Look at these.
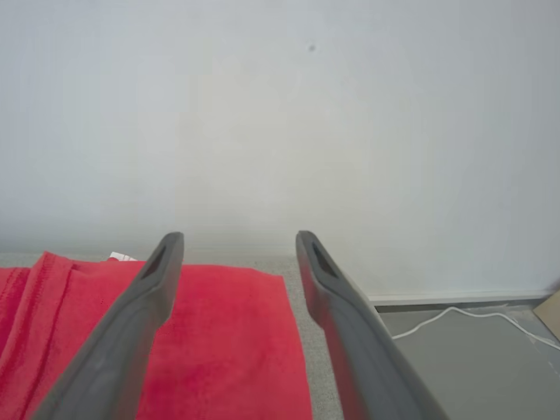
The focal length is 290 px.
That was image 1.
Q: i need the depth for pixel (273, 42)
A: Around 30.9cm.
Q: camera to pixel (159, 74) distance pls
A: It's about 29.4cm away.
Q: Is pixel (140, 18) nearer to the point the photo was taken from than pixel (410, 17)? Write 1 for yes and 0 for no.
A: 1
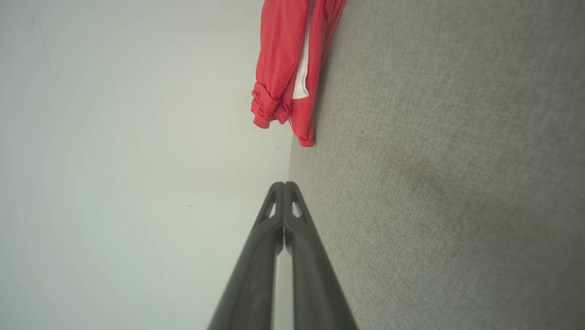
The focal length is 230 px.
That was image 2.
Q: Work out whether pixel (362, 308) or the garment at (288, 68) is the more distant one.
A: The garment at (288, 68), I'd say.
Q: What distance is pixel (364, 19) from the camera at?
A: Somewhere near 21.4cm.
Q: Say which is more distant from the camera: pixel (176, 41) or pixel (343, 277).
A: I think pixel (176, 41).
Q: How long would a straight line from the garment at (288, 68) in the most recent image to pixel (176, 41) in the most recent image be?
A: Roughly 33.6cm in a straight line.
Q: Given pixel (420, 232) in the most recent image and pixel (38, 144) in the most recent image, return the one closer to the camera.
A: The closer one is pixel (420, 232) in the most recent image.
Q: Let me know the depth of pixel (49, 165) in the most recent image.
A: 48.8cm.
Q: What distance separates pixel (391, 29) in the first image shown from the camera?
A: About 33.1cm from the camera.
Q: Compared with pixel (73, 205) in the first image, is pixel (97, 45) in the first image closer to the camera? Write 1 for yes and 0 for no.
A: 1
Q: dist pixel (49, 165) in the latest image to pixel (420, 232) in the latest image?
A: Approximately 72.0cm.
